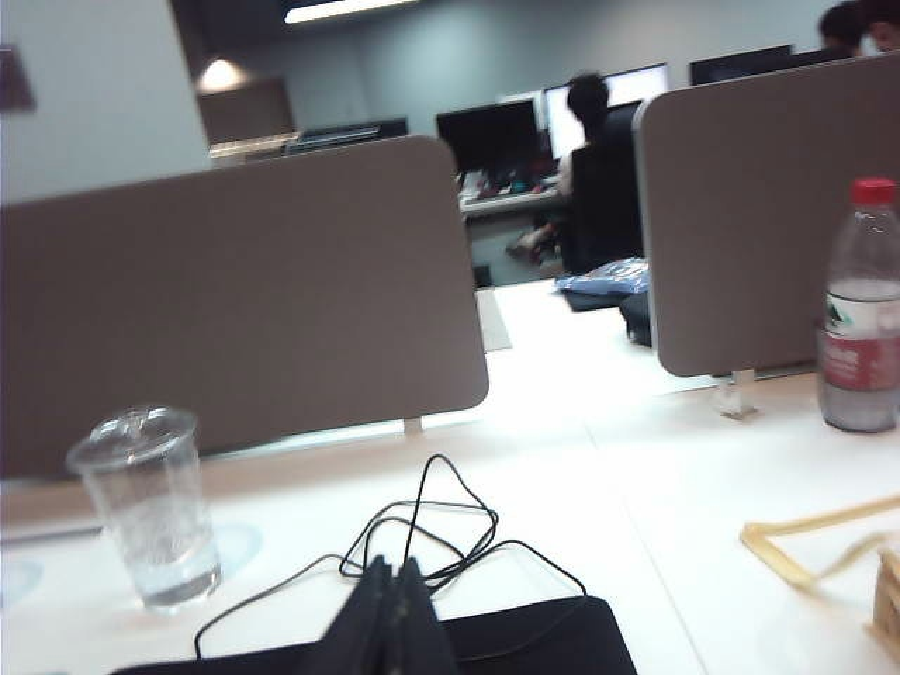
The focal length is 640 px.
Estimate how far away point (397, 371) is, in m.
0.751
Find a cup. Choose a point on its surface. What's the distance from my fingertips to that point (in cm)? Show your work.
Where the fingertips would meet: at (398, 584), depth ≈ 9.6 cm
Cup: at (135, 463), depth ≈ 47.2 cm
Forward = object depth - fingertip depth = 47.2 - 9.6 = 37.6 cm
Right of the fingertips ≈ -22.8 cm
Down from the fingertips ≈ 5.7 cm
Distance = √(forward² + right² + down²) = √(37.6² + (-22.8)² + 5.7²) = 44.3 cm
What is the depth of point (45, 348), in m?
0.730
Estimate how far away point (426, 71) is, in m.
4.376
